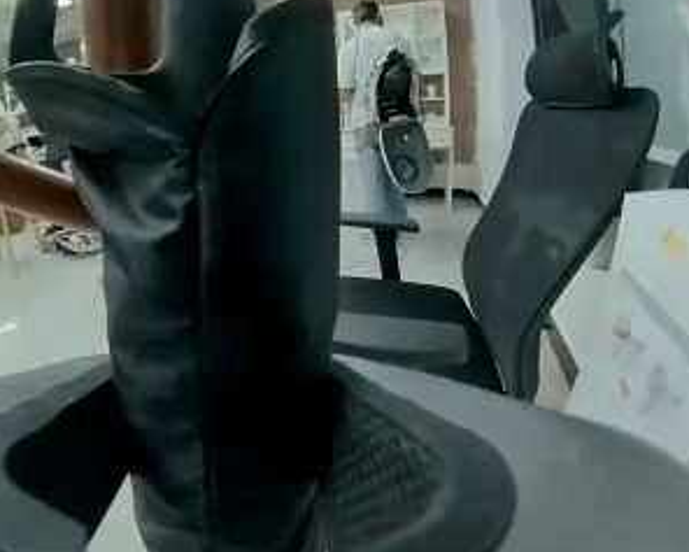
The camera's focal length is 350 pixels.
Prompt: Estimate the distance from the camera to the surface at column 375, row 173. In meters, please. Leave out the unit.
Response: 2.37

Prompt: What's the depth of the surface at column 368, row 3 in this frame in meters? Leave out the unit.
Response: 1.90

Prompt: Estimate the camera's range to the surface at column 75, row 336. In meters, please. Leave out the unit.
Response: 1.51

